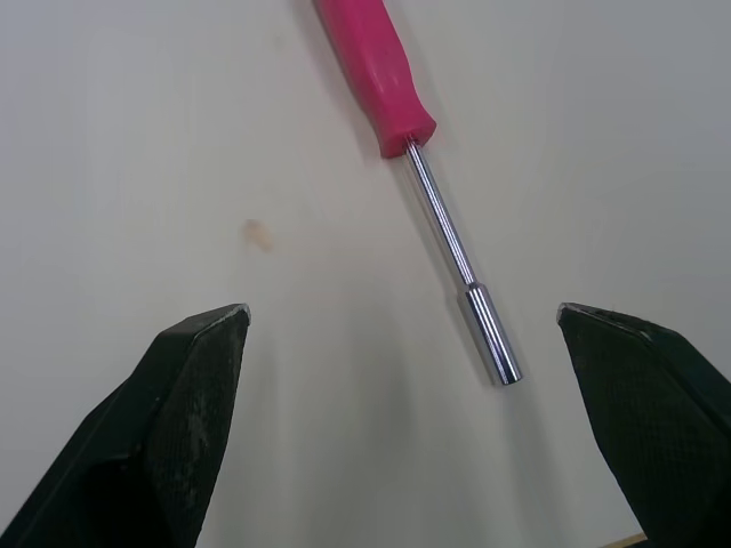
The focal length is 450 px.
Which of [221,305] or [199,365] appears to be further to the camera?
[221,305]

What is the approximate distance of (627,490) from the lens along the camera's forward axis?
7.6 centimetres

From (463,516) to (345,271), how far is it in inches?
3.32

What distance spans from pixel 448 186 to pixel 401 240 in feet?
0.094

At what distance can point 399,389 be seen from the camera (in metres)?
0.143

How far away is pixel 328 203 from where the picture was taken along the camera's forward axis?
6.11 inches

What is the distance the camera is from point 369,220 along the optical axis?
0.156 meters

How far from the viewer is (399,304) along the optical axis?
15.1cm

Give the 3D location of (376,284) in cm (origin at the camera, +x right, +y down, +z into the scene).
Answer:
(0.3, 0.3, 15.1)

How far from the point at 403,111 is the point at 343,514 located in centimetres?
12.8

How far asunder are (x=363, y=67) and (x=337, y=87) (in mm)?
17

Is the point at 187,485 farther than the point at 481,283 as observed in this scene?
No

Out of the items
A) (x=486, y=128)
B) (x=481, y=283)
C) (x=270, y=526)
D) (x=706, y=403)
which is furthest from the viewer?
(x=486, y=128)

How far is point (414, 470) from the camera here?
0.137 m

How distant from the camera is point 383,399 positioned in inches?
5.57

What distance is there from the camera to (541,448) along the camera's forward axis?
146 mm

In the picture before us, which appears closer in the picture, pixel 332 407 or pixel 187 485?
pixel 187 485

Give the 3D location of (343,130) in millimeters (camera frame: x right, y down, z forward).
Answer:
(-9, -53, 164)

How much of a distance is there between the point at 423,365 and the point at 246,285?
0.062 m

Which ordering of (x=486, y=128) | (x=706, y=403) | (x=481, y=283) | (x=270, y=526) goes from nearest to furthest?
(x=706, y=403)
(x=270, y=526)
(x=481, y=283)
(x=486, y=128)

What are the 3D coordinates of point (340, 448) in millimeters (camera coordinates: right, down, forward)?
(-8, 52, 135)

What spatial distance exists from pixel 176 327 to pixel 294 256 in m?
0.071

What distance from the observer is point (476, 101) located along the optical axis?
0.584 feet
